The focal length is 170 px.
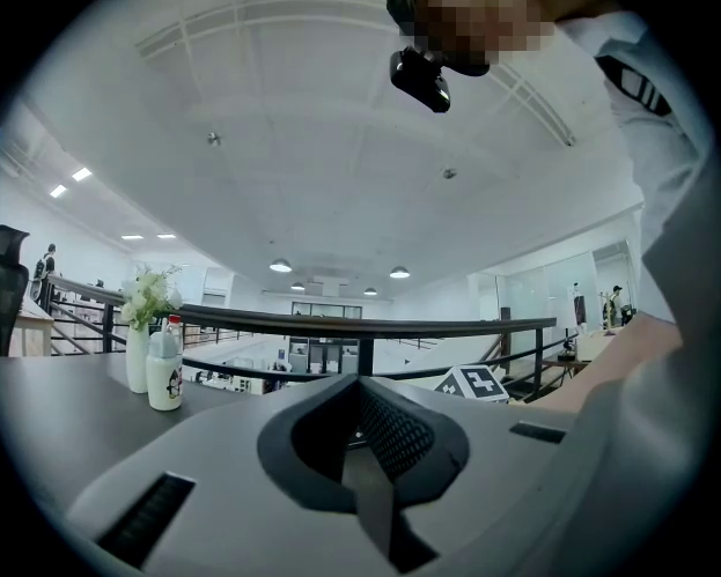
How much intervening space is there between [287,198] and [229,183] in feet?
3.88

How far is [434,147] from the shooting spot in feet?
6.98

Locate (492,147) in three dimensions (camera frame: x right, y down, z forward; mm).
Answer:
(2055, -2190, 1861)

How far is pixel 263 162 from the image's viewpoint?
7.720 ft

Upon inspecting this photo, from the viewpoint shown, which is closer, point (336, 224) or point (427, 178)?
point (427, 178)

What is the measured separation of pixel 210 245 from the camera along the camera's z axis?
9.449 ft

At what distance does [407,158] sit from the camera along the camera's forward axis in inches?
94.56

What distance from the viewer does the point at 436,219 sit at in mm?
3735

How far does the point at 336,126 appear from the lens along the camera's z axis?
1.93 metres

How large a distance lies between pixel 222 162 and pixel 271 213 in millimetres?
1541

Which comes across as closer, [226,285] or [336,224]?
[336,224]

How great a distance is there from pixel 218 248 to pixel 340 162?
10.137 ft

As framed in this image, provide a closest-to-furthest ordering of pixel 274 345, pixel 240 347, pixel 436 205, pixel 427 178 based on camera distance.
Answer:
pixel 427 178 → pixel 436 205 → pixel 240 347 → pixel 274 345

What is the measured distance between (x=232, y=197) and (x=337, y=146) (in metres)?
2.29

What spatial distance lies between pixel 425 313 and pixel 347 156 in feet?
15.32

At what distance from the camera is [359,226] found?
164.24 inches

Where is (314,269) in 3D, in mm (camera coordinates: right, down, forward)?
(-1745, -698, 6422)

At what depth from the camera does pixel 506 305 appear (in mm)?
4014

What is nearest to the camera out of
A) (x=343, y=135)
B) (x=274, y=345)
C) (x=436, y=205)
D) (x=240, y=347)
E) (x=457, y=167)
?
(x=343, y=135)

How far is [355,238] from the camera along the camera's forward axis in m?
4.67

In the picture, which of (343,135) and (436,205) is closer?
(343,135)

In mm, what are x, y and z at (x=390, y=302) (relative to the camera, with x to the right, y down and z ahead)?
(1209, 561, 6933)

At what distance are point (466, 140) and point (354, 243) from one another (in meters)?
3.61
